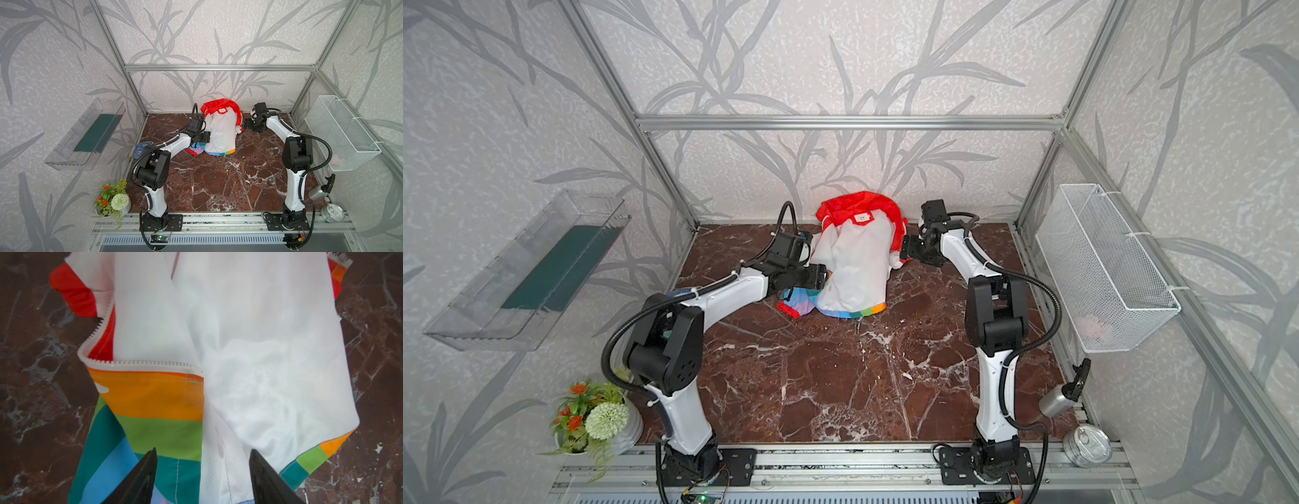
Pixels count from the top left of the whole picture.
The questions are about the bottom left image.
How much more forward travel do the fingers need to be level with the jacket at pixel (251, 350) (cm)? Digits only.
8.5
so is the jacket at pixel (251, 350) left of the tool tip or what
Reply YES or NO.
NO
